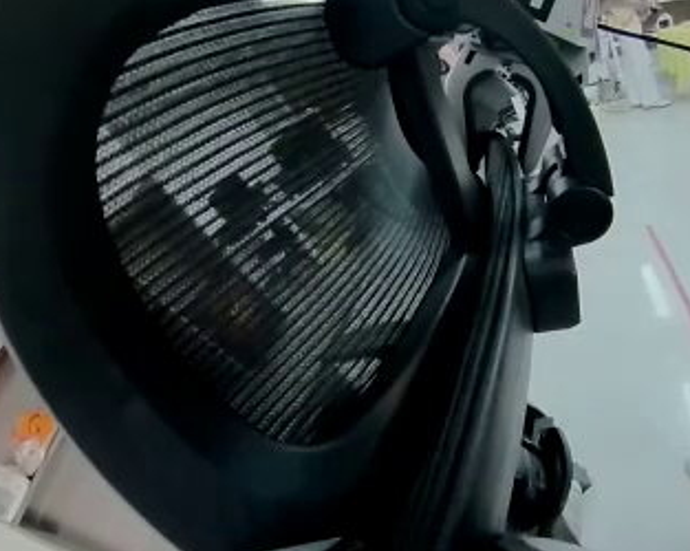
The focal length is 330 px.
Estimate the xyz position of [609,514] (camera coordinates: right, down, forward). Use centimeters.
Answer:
(72.9, 63.9, 57.2)

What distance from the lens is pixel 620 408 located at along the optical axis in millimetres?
802

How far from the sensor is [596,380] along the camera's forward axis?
946mm

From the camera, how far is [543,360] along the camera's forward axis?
1176 millimetres

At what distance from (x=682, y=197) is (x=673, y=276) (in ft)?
2.457

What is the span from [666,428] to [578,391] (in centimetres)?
34.9

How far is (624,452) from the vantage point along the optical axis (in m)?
0.682

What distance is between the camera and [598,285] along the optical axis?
1.287 m

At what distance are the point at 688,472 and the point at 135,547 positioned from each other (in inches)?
61.98

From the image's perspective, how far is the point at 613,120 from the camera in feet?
8.773

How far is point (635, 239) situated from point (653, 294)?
1.475ft

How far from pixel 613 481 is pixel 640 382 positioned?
391 mm

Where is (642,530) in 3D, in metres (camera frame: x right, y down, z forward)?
(0.780, 0.639, 0.477)

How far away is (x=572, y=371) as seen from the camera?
3.428ft

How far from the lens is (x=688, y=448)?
55.1 centimetres

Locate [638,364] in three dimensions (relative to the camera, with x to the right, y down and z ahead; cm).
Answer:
(104.1, 26.0, 87.5)

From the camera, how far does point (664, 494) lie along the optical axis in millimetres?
506
